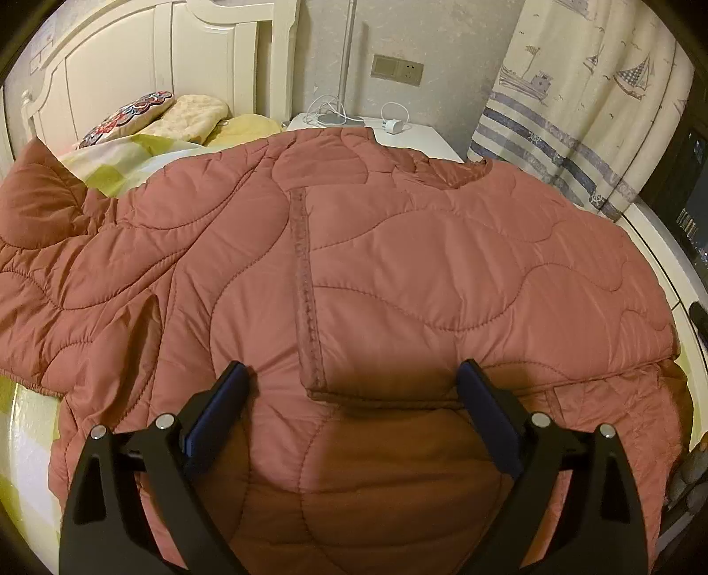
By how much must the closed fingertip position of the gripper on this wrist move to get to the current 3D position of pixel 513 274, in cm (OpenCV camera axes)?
(9.2, -4.5, 0.7)

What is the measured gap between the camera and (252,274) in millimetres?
133

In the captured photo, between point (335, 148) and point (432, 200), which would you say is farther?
point (335, 148)

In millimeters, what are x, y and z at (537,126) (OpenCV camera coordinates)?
(510, -457, 525)

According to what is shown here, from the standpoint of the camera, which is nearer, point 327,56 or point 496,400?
point 496,400

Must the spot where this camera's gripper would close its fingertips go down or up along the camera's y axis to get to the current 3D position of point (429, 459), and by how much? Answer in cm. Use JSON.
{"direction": "down", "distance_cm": 2.9}

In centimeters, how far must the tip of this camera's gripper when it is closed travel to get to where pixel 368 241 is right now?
6.1

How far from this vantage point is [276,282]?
129mm

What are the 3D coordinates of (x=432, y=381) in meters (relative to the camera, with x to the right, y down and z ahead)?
(0.032, 0.036, 0.105)

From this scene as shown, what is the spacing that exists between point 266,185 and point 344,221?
7.9 centimetres

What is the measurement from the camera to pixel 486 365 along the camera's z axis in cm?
11.0

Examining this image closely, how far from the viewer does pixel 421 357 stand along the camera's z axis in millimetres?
107

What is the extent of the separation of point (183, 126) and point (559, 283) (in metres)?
0.850

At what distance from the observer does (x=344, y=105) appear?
2.641 feet

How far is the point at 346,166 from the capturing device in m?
0.211

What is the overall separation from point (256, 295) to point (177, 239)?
0.073 m

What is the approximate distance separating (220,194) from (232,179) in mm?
20

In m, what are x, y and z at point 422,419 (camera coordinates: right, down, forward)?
(0.028, 0.052, 0.101)

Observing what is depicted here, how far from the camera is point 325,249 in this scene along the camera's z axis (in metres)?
0.133

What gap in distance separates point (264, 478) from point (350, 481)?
3.1 centimetres

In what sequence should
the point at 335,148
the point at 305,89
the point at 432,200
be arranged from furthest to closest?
the point at 305,89 > the point at 335,148 > the point at 432,200

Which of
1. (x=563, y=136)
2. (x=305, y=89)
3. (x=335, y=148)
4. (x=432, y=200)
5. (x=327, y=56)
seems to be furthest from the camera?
(x=305, y=89)

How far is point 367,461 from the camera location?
0.284 ft

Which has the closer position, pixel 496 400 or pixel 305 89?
pixel 496 400

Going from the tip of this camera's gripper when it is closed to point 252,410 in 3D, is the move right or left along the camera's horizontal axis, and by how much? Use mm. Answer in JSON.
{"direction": "left", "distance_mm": 40}

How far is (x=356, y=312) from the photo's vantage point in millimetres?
113

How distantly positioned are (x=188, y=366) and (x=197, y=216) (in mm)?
103
